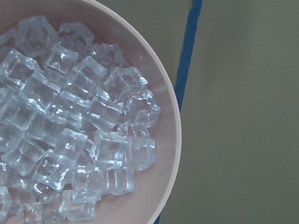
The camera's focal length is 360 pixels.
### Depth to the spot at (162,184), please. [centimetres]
The range from the camera to the spot at (162,184) is 25.6 cm.

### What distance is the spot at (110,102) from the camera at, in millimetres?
The camera is separated from the spot at (110,102) by 277 mm.

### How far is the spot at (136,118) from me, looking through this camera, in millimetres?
The range from the camera to the spot at (136,118) is 280 mm.

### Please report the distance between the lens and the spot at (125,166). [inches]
Looking through the camera, the spot at (125,166) is about 11.1 in away.

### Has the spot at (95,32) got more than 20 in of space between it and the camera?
no

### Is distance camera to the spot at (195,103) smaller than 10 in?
no

